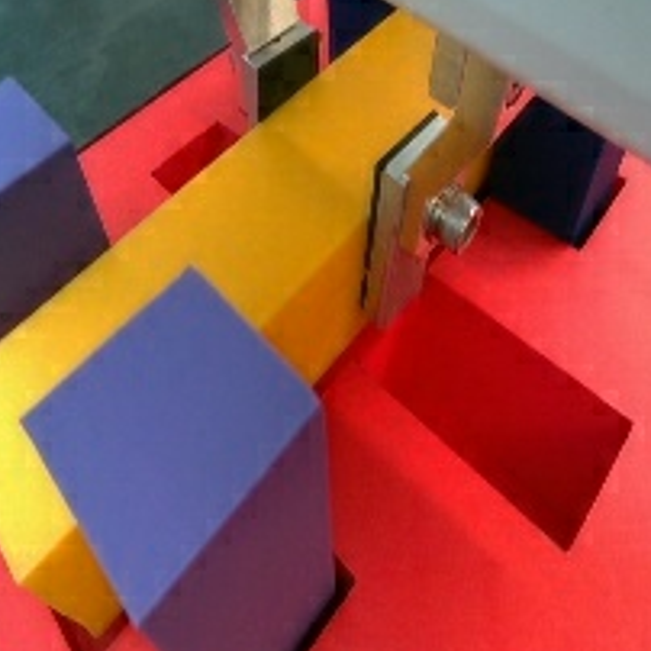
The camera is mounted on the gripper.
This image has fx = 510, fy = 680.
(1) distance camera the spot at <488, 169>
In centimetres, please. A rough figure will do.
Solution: 16 centimetres.
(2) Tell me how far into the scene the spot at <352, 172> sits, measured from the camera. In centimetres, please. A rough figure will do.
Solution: 12 centimetres.
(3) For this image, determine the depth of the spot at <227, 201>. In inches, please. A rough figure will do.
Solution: 5 inches.
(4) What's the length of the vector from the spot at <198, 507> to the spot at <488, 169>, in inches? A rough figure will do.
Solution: 5 inches.
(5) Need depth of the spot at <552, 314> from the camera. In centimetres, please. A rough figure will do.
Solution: 14 centimetres.
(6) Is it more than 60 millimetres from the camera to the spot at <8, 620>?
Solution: Yep.
